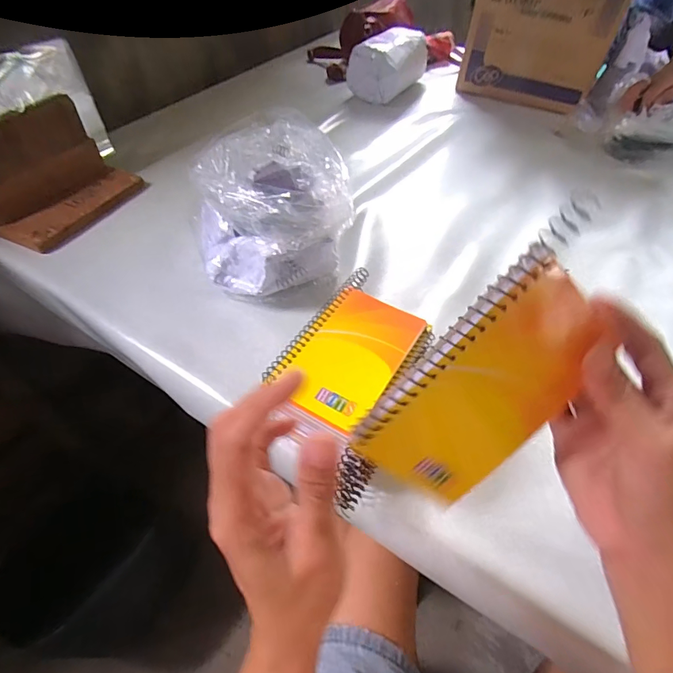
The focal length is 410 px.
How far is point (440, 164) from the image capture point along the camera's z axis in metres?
0.76

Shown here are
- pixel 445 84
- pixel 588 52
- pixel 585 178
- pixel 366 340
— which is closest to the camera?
pixel 366 340

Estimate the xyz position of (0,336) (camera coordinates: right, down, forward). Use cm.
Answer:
(-63.4, 0.1, 77.3)

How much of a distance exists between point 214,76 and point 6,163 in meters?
0.59

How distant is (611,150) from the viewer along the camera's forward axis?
0.76 meters

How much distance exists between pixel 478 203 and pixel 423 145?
0.620 ft

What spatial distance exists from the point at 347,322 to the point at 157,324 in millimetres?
271

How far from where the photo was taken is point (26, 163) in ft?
1.97

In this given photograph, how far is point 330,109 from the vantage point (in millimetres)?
884

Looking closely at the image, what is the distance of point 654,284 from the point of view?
1.778 feet

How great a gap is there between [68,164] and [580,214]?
790mm

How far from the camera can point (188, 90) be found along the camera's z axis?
96.6 cm

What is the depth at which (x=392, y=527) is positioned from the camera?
0.37 m

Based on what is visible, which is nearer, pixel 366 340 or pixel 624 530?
pixel 624 530

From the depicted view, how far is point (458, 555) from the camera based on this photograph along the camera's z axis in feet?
1.14

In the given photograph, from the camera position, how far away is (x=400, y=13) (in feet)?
3.36

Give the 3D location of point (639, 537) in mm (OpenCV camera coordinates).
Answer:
(148, 98, 201)

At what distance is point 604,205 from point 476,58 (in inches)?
18.97

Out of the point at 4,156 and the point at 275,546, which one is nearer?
the point at 275,546

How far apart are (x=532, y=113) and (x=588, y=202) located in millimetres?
355

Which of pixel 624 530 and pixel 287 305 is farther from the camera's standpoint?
pixel 287 305

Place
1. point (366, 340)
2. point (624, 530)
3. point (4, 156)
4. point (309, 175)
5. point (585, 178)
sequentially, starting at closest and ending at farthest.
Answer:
point (624, 530) < point (366, 340) < point (309, 175) < point (4, 156) < point (585, 178)

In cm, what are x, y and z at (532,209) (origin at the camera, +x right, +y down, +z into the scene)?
(30.8, -20.0, 64.4)
